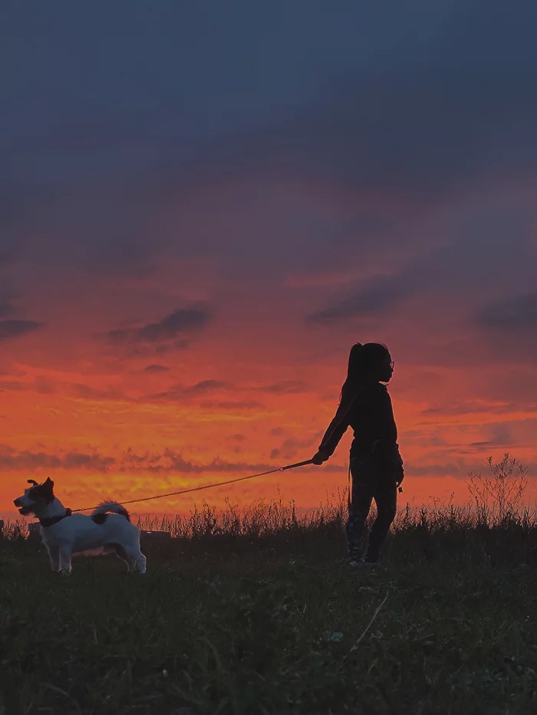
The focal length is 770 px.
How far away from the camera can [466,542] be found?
40.4 feet

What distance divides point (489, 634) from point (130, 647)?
8.14ft

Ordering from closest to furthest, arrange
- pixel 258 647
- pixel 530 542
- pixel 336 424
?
pixel 258 647 < pixel 336 424 < pixel 530 542

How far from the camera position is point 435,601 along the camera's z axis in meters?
6.93

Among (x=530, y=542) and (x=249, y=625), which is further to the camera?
(x=530, y=542)

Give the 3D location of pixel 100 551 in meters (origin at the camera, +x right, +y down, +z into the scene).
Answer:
(-2.39, 2.76, 10.95)

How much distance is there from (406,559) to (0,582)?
5949 mm

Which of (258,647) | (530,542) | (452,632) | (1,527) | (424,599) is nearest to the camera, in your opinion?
(258,647)

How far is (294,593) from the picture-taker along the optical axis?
21.6 feet

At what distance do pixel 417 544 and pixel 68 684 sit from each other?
890cm

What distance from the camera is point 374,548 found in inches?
401

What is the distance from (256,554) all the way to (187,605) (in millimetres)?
6641

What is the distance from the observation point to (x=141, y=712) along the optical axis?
3.63 m

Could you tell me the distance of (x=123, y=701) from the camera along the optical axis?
3742mm

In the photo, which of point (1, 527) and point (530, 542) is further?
point (1, 527)

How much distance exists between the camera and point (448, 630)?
17.0ft

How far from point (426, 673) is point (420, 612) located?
1.76 metres

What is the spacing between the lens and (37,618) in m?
4.90

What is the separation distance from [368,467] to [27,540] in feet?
26.6

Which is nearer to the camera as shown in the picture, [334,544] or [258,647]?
[258,647]

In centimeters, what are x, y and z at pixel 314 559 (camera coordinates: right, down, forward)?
(70, 303, 1157)

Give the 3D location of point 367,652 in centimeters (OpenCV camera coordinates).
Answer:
(58, 171, 446)

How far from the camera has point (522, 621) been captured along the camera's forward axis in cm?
621
